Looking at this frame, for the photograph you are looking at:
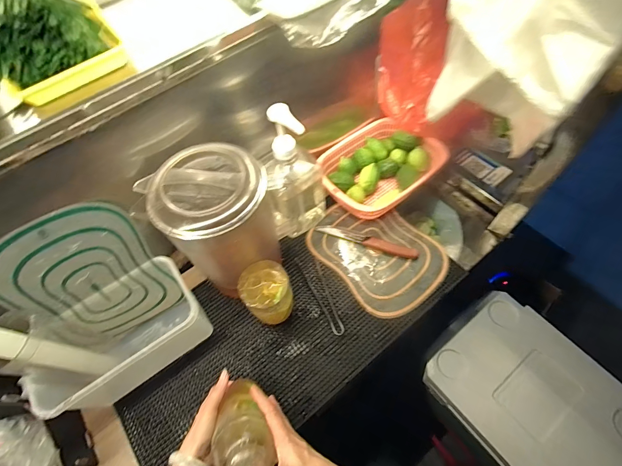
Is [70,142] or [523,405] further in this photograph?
[523,405]

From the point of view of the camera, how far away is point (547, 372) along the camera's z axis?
0.739 m

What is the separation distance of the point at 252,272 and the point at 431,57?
72.0cm

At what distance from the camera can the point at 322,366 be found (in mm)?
602

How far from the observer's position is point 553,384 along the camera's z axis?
28.68 inches

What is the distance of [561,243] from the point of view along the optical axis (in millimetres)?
1992

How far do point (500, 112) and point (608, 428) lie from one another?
685 millimetres

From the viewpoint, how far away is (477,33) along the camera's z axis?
48.2 cm

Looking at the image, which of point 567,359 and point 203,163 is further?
point 567,359

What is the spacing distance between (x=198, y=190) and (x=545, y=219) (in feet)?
7.618

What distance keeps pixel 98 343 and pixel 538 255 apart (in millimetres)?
1691

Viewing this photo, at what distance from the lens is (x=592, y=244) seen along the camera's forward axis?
1.845 m

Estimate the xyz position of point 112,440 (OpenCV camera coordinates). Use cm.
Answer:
(-34.3, 35.8, 56.4)

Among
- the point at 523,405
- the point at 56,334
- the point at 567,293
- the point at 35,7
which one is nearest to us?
the point at 35,7

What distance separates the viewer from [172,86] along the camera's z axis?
0.480m

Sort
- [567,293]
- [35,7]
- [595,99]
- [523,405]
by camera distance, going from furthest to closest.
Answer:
1. [567,293]
2. [523,405]
3. [595,99]
4. [35,7]

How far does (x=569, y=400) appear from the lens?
0.708m

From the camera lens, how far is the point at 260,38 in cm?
51.9

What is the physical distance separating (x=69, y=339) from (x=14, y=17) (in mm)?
469

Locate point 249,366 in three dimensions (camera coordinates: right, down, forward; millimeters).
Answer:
(-113, 247, 603)

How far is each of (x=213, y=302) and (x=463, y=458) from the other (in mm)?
1106

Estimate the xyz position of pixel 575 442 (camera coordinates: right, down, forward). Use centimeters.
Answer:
(54.2, 43.0, 67.1)

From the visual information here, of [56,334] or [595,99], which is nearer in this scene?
[595,99]
